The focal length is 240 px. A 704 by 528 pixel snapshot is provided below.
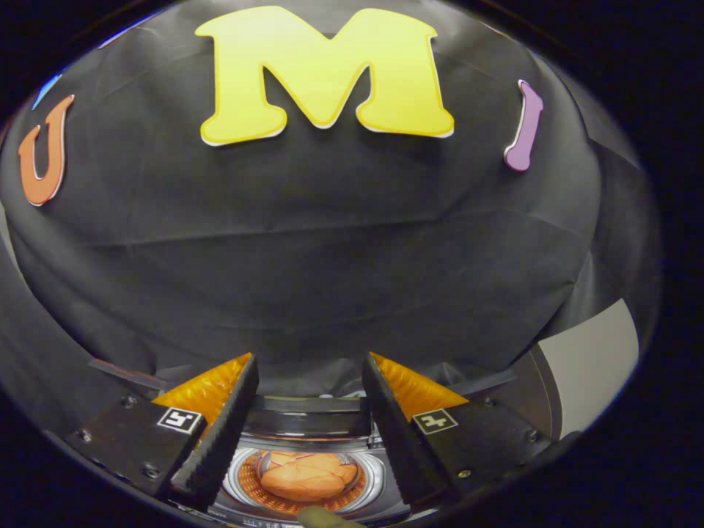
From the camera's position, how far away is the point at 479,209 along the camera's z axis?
0.43 meters

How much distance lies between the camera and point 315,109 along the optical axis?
0.26 metres

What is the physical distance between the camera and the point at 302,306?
1.682 ft

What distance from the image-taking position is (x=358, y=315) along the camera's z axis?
1.865 ft

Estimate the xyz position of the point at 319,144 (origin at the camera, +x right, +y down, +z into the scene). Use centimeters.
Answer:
(-4.0, -19.8, 29.8)

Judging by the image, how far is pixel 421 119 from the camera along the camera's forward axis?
0.29 m

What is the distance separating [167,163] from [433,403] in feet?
1.46

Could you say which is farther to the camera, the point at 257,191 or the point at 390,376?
the point at 257,191

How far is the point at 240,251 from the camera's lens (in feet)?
1.28

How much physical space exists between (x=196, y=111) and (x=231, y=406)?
0.39 m

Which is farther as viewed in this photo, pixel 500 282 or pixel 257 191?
pixel 500 282

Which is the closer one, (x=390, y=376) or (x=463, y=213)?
(x=390, y=376)

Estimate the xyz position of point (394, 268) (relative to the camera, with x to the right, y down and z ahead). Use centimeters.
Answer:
(9.0, 0.9, 48.9)

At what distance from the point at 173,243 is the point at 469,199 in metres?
0.58

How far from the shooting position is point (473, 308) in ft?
2.18

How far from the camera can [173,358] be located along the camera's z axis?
58.1 cm

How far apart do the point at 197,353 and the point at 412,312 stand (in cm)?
66.1
